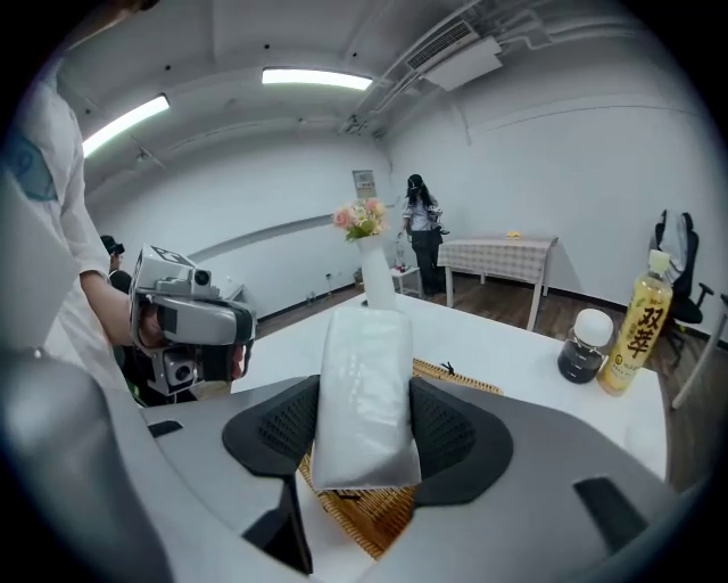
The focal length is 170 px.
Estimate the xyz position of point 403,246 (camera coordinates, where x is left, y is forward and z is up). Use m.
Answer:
(-0.778, 3.335, 0.912)

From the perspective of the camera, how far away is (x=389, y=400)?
93 mm

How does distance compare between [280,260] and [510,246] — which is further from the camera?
[280,260]

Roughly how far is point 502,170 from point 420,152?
4.440 ft

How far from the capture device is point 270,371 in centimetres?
37.2

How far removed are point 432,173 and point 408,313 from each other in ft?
9.110

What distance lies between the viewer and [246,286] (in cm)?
223.8

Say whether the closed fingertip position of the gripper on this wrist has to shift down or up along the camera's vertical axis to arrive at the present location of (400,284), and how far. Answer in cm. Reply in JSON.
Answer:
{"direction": "up", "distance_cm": 15.0}

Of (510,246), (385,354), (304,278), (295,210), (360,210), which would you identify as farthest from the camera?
(304,278)

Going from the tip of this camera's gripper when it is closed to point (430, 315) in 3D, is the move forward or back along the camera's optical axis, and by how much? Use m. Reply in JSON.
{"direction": "forward", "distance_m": 0.340}

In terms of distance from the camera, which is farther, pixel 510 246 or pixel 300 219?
pixel 300 219

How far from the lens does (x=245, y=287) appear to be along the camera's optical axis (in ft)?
7.326

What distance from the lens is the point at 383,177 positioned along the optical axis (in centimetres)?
291.4

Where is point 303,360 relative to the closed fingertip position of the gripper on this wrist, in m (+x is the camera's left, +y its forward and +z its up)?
(0.143, 0.288, -0.115)

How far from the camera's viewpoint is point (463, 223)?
220.4 centimetres

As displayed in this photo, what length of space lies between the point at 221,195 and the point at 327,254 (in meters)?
1.823

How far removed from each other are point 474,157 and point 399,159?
4.656ft

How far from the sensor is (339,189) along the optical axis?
2.591m

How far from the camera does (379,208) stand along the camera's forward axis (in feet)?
1.374

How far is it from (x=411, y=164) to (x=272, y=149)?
7.333 ft

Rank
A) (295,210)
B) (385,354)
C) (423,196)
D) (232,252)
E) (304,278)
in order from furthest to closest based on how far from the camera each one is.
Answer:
1. (304,278)
2. (295,210)
3. (232,252)
4. (423,196)
5. (385,354)

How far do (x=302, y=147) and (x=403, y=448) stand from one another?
326.0 centimetres

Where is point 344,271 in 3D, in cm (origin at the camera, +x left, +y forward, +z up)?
(35.6, 300.4, 36.3)

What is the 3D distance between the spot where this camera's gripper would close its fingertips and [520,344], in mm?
356

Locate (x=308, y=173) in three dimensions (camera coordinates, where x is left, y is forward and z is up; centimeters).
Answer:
(85.8, 229.5, 183.5)

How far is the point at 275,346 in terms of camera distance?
18.69 inches

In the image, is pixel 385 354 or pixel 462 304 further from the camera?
pixel 462 304
